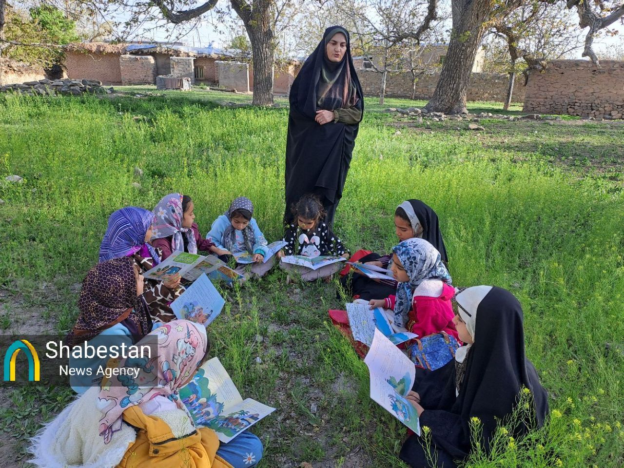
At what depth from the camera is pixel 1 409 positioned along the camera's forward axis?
231 cm

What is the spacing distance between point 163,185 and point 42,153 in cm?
209

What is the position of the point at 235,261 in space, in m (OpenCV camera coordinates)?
(-0.68, 0.24, 3.84)

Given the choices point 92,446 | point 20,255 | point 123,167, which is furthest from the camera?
point 123,167

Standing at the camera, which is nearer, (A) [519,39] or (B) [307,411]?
(B) [307,411]

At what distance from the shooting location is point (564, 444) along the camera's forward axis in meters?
1.90

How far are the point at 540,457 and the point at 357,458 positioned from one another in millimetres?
852

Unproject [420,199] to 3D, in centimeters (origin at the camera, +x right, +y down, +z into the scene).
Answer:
(135, -43, 535)

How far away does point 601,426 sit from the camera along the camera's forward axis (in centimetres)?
208

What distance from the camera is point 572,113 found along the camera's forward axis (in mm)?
16734

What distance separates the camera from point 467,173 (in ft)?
20.5

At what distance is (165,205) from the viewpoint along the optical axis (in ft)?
11.8

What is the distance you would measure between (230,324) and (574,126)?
488 inches

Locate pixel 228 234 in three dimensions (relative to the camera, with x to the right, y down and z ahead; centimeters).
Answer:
(-79, 0, 408)

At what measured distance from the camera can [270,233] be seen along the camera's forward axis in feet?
15.1

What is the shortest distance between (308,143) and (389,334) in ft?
6.83

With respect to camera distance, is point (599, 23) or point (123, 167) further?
point (599, 23)

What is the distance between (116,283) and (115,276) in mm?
41

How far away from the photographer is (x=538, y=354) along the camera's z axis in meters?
2.68

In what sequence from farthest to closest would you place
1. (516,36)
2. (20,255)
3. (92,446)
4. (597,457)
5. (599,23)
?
1. (516,36)
2. (599,23)
3. (20,255)
4. (597,457)
5. (92,446)

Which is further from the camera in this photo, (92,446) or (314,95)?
(314,95)

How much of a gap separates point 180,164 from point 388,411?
17.3ft

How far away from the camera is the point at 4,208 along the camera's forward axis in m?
4.76
